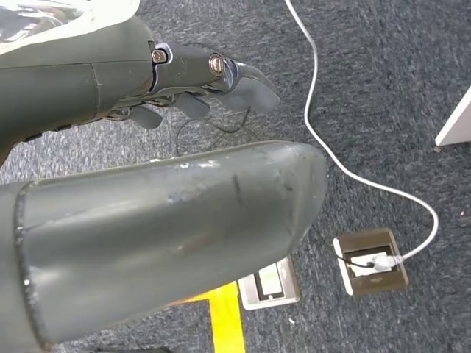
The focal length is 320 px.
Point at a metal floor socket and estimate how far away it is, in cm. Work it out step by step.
Pixel: (268, 288)
Opposite edges: (239, 291), (296, 278)
Span in the image = √((296 - 239)² + (291 - 278)²) = 58 px
Actual span ≈ 12.1 cm
Distance from the camera = focal length × actual span / span in the image = 320 × 12.1 / 58 = 66.8 cm
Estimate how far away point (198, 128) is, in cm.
78.4
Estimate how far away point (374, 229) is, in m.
0.658
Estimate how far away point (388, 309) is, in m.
0.613
